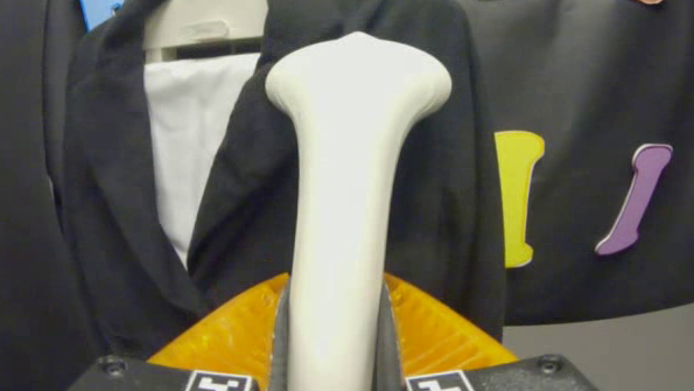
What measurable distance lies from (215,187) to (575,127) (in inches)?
24.95

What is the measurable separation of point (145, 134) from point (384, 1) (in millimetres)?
226

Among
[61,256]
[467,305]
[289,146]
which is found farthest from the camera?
[61,256]

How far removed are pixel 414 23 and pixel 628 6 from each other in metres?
0.626

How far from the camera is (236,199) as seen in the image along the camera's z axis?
0.824 ft

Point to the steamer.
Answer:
[347, 214]

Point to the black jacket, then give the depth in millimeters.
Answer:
(130, 193), 269 millimeters

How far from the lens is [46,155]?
714 millimetres

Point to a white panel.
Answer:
[189,145]

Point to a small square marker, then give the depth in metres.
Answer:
(218, 390), 0.068 metres

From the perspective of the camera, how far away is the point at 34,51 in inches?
24.18

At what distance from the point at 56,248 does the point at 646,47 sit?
57.67 inches

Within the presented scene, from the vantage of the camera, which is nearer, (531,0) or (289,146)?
(289,146)

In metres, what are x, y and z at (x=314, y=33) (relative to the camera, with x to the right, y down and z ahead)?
(-0.022, -0.125, 0.233)

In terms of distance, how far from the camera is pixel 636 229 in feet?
2.102

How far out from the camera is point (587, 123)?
589mm

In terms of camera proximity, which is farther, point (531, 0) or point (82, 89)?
point (531, 0)

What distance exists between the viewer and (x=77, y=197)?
0.295 meters

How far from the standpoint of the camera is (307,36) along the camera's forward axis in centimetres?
23.4

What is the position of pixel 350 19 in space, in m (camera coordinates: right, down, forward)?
(0.003, -0.138, 0.233)

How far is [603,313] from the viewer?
0.718 m
